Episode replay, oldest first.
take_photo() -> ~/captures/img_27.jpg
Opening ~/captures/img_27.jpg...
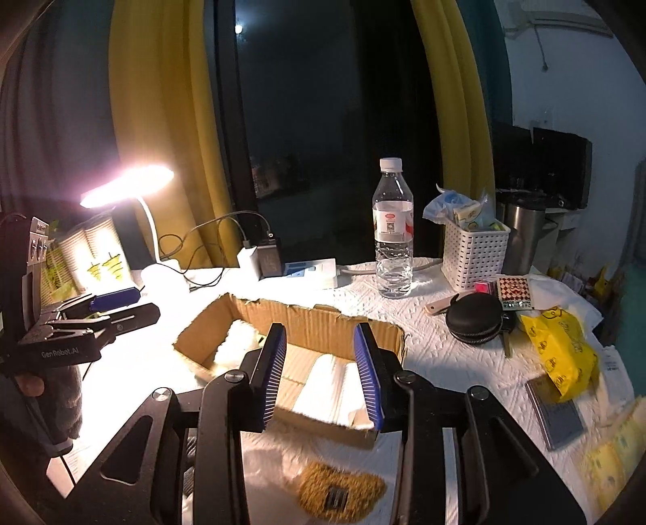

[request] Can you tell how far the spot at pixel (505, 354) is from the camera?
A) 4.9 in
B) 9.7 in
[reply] B
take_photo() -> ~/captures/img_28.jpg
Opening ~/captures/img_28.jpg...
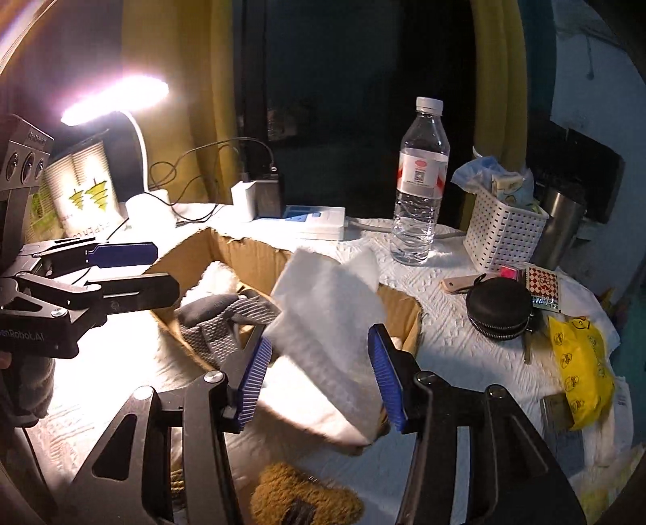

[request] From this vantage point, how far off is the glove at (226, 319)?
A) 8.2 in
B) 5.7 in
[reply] A
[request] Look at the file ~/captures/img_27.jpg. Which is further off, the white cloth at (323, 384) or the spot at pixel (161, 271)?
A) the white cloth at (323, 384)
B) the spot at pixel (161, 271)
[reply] B
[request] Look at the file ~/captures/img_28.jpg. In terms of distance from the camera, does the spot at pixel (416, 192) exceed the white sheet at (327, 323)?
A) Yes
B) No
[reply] A
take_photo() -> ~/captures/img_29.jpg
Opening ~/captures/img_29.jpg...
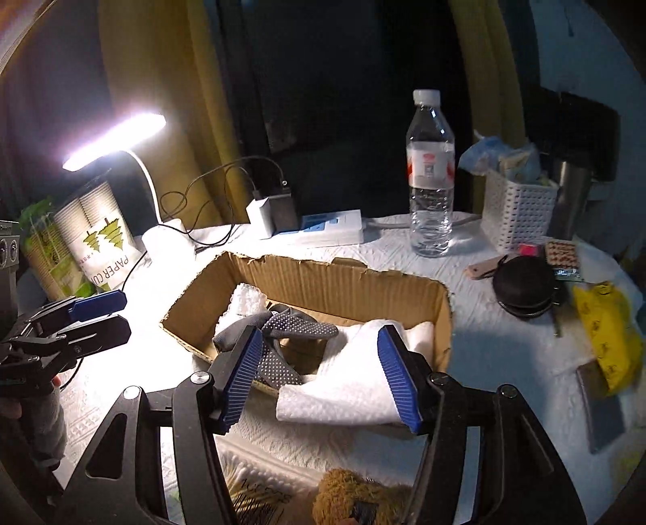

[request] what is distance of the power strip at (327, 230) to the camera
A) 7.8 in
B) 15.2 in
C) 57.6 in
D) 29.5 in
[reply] B
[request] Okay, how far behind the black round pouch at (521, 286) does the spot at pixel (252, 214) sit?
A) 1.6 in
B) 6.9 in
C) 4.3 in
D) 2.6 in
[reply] B
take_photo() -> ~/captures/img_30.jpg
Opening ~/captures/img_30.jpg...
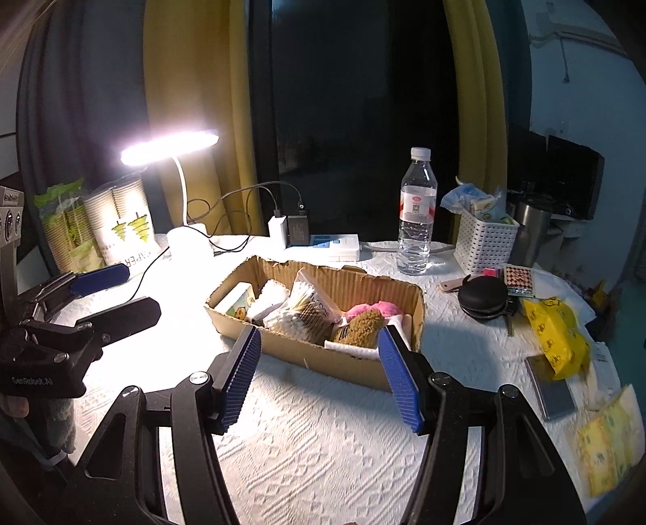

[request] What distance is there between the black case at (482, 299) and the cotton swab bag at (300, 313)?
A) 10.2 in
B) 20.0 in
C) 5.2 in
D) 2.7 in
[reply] A
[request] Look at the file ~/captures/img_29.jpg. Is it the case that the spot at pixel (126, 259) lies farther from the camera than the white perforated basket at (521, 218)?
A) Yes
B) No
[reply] A
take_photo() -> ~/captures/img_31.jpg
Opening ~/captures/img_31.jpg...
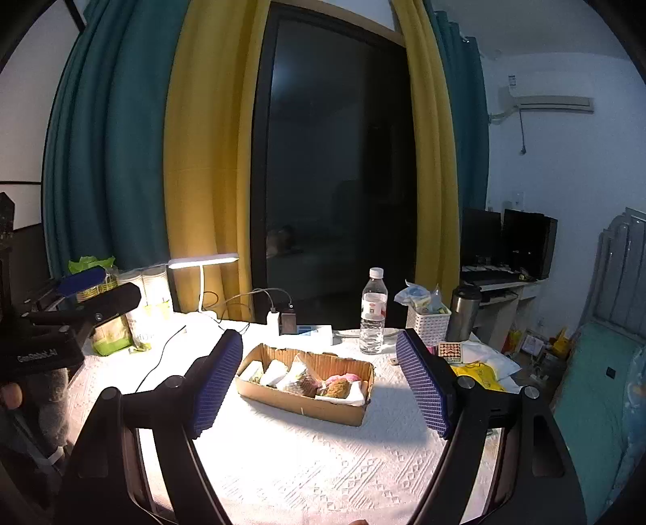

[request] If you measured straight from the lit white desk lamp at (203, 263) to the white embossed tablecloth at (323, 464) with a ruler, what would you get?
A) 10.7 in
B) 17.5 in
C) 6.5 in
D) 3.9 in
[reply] B
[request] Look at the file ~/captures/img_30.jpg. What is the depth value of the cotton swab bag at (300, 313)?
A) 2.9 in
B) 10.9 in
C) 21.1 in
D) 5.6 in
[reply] B
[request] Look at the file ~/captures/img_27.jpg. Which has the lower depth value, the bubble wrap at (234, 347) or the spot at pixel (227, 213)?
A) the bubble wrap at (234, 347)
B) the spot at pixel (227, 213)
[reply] A
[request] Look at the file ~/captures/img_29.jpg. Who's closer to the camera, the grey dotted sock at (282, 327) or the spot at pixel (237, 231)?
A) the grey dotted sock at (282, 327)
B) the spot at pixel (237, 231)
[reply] A
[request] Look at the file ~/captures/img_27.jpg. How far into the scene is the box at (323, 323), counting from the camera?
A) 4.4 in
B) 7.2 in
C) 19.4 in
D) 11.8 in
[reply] D
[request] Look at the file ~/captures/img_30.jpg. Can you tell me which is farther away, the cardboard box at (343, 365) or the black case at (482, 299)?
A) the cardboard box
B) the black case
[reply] B
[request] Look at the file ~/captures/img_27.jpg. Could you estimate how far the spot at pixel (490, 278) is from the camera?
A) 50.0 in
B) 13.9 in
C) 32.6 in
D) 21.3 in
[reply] B
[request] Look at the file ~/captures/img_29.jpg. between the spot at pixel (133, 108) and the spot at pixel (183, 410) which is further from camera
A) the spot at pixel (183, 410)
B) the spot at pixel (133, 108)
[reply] B
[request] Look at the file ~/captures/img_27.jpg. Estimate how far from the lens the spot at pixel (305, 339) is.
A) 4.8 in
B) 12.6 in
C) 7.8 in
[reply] B
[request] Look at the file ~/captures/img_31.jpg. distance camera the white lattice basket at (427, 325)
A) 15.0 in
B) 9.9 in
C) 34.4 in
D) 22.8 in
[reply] D
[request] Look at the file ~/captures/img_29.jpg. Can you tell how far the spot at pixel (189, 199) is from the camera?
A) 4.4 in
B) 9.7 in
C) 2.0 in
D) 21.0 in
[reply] D
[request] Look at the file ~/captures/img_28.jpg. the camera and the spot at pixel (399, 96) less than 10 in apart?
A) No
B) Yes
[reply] A
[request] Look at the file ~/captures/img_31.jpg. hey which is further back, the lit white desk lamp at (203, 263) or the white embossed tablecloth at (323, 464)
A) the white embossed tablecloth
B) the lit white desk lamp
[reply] B
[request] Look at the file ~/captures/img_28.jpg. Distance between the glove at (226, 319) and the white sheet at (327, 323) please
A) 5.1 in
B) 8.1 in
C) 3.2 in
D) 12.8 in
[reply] A
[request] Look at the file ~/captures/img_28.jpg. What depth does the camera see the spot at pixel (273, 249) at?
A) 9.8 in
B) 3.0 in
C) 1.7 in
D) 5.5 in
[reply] A
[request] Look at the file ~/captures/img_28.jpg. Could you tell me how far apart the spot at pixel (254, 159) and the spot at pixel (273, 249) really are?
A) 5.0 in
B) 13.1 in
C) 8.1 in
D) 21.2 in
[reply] C
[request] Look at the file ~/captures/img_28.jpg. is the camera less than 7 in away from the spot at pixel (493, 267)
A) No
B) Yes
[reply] A
